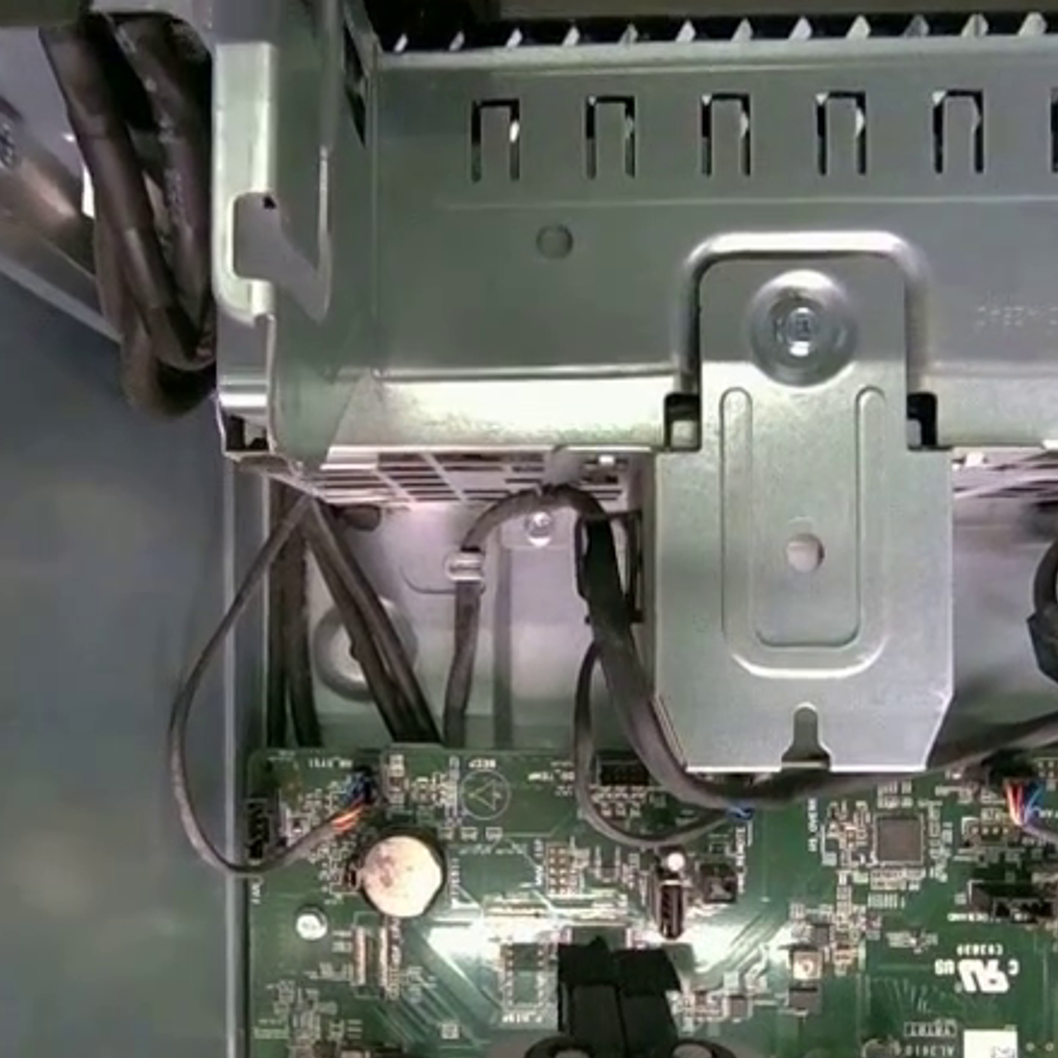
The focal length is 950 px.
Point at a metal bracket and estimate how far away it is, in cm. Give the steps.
Position in the image: (799, 530)
Opposite edges: (800, 234), (800, 763)
Span in the image = 763 − 234 = 529 px
Physical span ≈ 8.6 cm
Distance = focal length × physical span / span in the image = 950 × 8.6 / 529 = 15.4 cm
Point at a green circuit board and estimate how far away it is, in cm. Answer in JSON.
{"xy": [895, 926], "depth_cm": 23.3}
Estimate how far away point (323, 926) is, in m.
0.238
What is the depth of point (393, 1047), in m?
0.237
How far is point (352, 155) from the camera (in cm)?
13.8
